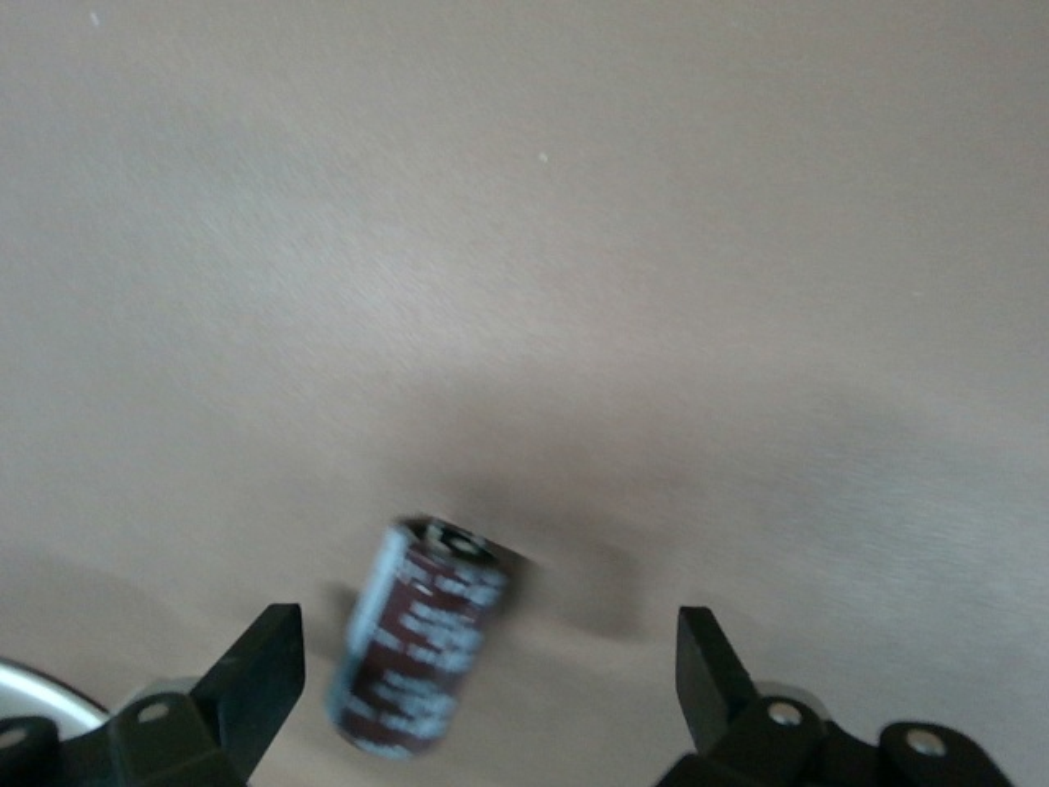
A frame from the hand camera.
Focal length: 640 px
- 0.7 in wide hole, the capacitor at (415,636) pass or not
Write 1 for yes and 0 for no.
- 0
